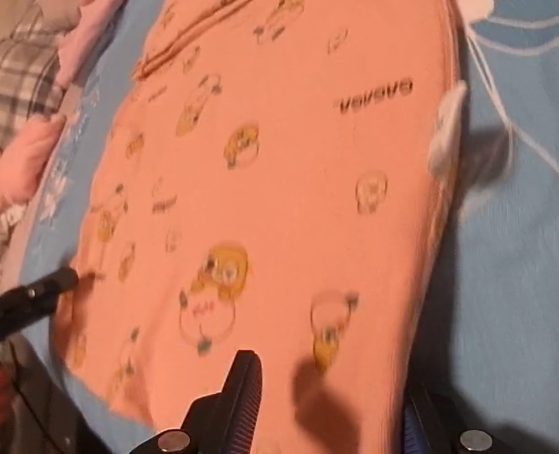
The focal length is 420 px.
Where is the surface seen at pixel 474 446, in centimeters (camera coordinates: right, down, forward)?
(3.6, 4.1, 6.6)

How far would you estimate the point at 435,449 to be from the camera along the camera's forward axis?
7.0cm

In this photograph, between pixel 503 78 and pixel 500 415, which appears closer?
pixel 500 415

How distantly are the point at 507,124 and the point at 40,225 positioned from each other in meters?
0.597

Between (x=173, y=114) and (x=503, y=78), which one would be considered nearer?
(x=503, y=78)

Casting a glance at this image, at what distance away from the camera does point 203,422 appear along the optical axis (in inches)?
3.30

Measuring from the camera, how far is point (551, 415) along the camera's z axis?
0.074 meters

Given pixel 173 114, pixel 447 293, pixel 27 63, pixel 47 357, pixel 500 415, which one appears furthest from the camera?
pixel 27 63

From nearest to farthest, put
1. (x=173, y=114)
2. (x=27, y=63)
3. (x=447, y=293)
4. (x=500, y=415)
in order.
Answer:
(x=500, y=415), (x=447, y=293), (x=173, y=114), (x=27, y=63)

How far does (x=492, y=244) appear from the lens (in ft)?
0.319

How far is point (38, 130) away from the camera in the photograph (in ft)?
2.535

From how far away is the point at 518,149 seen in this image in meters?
0.098

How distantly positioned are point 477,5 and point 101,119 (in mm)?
404

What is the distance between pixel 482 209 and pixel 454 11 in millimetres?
78

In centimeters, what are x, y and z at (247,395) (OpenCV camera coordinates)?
(-0.8, 4.0, 9.5)

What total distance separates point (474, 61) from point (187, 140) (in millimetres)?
133

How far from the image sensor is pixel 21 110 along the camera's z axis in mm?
922

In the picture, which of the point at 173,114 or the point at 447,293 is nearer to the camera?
the point at 447,293

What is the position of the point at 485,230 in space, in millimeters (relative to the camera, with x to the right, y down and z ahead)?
(53, 0, 100)

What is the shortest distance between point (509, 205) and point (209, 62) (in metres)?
0.176

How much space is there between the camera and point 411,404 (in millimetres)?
86

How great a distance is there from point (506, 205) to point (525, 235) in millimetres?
10

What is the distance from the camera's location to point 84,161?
0.409 metres
